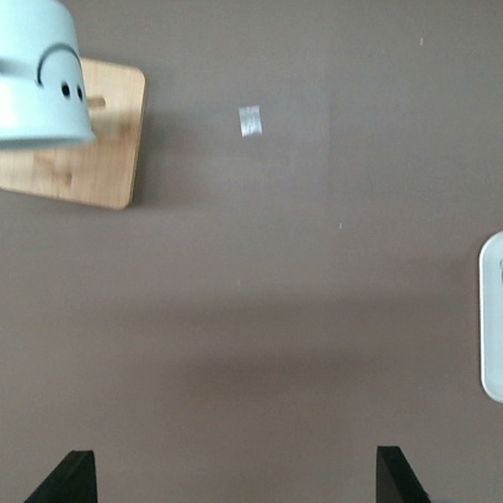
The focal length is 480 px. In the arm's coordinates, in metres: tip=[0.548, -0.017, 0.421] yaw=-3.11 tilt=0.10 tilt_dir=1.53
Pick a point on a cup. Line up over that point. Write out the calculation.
Cup: pixel (10, 86)
Spot straight below the gripper: (263, 267)
Error right in the picture ≈ -0.140 m
Error up in the picture ≈ 0.155 m
Picture right, in the arm's axes = (cos(yaw), sin(yaw)) = (cos(-3.11), sin(-3.11)) = (-1.000, -0.032)
Picture up, in the arm's axes = (-sin(yaw), cos(yaw)) = (0.032, -1.000)
Move = error right × picture right + error up × picture up = -0.140 × (-1.000, -0.032) + 0.155 × (0.032, -1.000) = (0.145, -0.151) m
Target = tip + move = (0.548, -0.017) + (0.145, -0.151) = (0.693, -0.168) m
Distance to move = √(0.145² + (-0.151)²) = 0.209 m
Lined up to begin with (within 0.02 m)? 0.209 ≥ 0.02, so no
